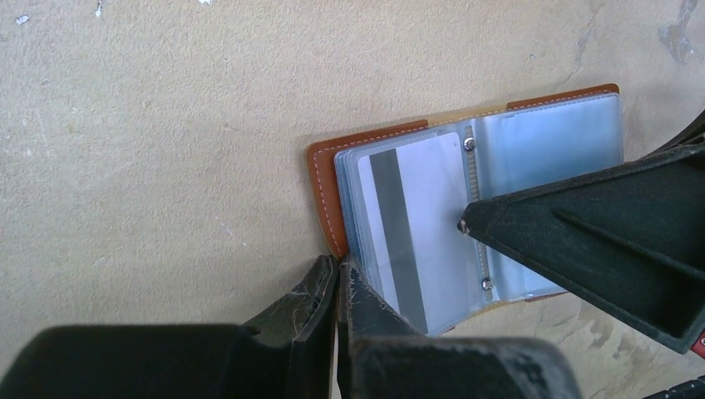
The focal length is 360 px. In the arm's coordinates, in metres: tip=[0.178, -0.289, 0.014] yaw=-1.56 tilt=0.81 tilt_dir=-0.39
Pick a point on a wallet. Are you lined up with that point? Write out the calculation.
Wallet: pixel (400, 174)
Spot straight below the gripper: (334, 259)
Offset right in the picture ≈ 0.023 m
Offset up in the picture ≈ 0.037 m
Picture right, in the arm's axes = (cos(yaw), sin(yaw)) = (cos(-1.56), sin(-1.56)) = (0.011, -1.000)
Picture up, in the arm's axes = (-sin(yaw), cos(yaw)) = (1.000, 0.011)
Move = offset right × picture right + offset up × picture up = 0.023 × (0.011, -1.000) + 0.037 × (1.000, 0.011) = (0.037, -0.023) m
New position = tip + move = (0.178, -0.289) + (0.037, -0.023) = (0.215, -0.312) m
Length of the move = √(0.037² + (-0.023)²) = 0.044 m
Lined up (within 0.02 m)? 0.044 ≥ 0.02, so no
